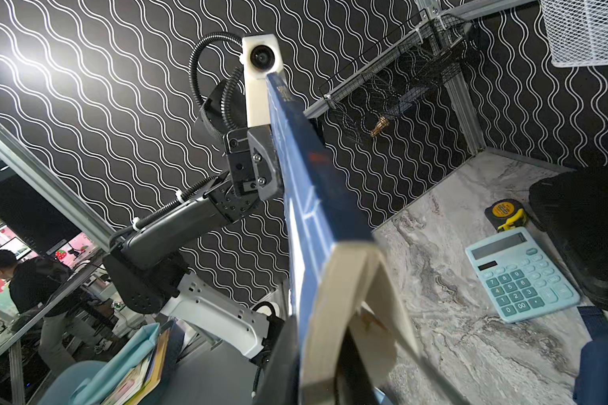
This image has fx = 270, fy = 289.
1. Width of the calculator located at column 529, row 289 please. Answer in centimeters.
About 12.1 centimeters
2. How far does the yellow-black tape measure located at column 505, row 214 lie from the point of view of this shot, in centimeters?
About 59.2 centimeters
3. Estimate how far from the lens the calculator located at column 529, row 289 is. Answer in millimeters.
About 467 millimeters
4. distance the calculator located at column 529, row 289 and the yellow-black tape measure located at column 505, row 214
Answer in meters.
About 0.173 meters
